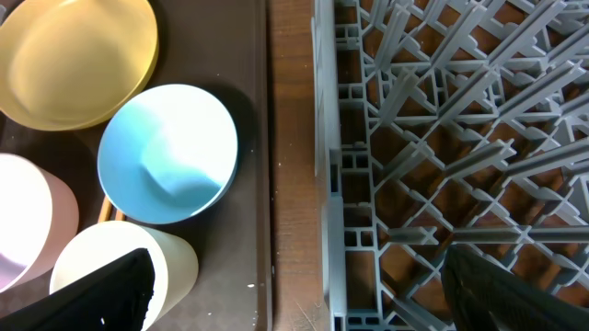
Q1. How far ahead of your fingertips is the blue bowl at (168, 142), counting only the way the gripper faces?
(1) 0.197 m (2) 0.042 m (3) 0.429 m (4) 0.091 m
A1. (1)

Q2. Are the gripper fingertips closer than 0.68 m to the brown tray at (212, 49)?
(1) No (2) Yes
A2. (2)

Q3. Identify whether the grey rack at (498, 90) is left or right of the gripper in the image.
(1) left (2) right
A3. (2)

